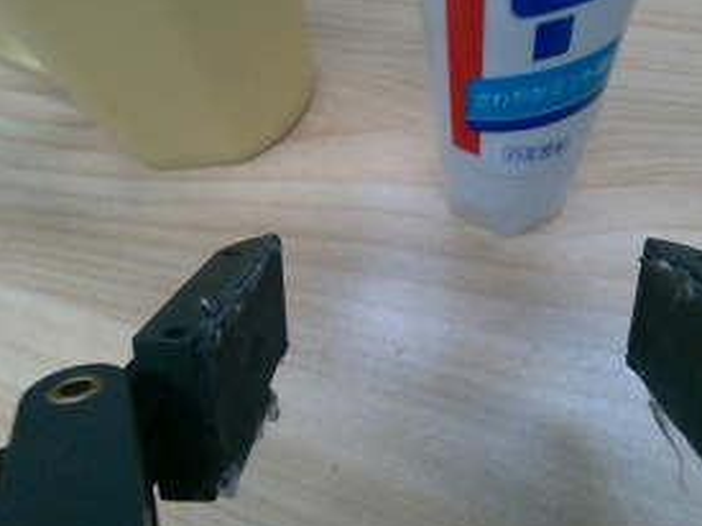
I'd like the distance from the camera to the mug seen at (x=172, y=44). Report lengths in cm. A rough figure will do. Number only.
14
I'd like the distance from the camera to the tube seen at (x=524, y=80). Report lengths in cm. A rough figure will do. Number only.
11
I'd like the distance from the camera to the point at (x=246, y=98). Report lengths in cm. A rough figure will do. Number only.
16
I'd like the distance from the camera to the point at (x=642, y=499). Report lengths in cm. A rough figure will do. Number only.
11
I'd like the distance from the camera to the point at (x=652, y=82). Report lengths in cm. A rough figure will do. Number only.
17
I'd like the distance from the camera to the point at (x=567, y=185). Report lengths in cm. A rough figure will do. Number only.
14
